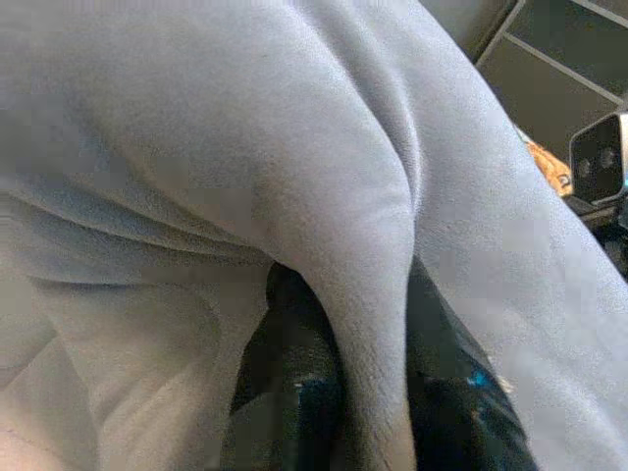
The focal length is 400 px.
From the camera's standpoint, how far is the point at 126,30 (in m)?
0.06

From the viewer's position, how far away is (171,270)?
0.11 meters

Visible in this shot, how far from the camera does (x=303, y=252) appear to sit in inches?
2.45

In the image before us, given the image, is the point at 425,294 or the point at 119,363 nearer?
the point at 425,294

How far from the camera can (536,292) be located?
0.344 feet

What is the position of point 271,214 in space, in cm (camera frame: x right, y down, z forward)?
(-0.7, -0.4, 6.4)

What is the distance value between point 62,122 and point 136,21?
0.071 ft

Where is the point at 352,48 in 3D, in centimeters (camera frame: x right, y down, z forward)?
(0.7, -3.8, 8.1)

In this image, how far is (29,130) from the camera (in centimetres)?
7.0

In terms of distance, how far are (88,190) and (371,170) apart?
0.188 feet

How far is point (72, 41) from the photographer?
2.50 inches

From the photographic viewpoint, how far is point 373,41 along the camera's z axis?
85 millimetres

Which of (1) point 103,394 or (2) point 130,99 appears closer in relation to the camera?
(2) point 130,99

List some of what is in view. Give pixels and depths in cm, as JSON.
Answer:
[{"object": "grey pillow", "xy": [246, 156], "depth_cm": 6.3}]

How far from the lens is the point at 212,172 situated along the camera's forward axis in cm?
6.6

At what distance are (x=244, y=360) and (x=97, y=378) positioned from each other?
0.07m

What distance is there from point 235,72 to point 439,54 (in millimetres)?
57
